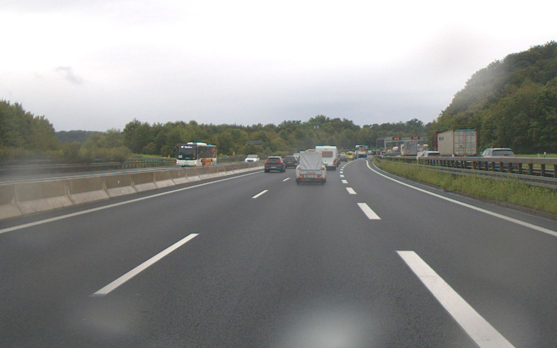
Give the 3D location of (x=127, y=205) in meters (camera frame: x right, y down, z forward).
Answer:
(-4.68, 0.93, 21.61)

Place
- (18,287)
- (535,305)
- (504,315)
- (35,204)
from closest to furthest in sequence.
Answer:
(504,315) → (535,305) → (18,287) → (35,204)

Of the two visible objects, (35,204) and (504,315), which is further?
(35,204)

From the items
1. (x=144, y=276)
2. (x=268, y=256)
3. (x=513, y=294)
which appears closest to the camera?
(x=513, y=294)

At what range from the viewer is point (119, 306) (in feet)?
23.3

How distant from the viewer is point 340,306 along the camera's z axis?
7116 millimetres

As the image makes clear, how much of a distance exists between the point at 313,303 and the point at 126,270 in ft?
11.1

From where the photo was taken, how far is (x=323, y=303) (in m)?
7.23

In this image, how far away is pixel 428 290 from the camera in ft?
26.1

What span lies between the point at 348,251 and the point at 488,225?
549 centimetres

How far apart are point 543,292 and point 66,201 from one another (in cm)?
1554

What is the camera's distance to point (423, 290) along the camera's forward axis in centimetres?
794

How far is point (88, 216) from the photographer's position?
59.0 feet

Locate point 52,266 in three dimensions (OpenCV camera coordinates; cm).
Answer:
(-313, 123, 973)

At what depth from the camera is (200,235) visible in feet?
44.7

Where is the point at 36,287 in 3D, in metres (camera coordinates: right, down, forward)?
(-2.82, 1.26, 8.19)

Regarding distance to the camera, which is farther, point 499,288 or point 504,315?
point 499,288

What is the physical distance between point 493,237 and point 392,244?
98.4 inches

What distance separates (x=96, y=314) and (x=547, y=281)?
536 cm

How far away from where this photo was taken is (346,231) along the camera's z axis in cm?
1424

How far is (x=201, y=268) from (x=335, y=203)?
44.0 ft

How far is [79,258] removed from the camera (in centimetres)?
1068

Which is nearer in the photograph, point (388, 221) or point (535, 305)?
point (535, 305)
